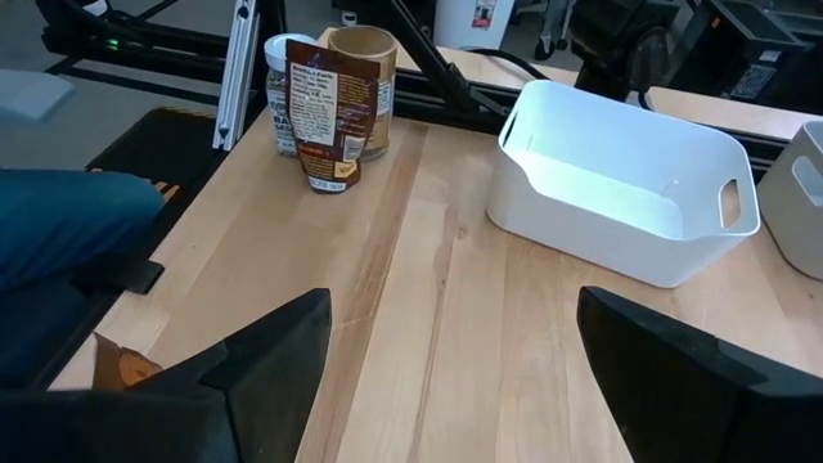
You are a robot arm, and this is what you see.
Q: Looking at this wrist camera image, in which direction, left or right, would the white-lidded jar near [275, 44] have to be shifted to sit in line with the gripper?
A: right
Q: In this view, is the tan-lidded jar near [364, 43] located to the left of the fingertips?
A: yes
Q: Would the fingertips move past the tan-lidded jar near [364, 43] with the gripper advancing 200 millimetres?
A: no
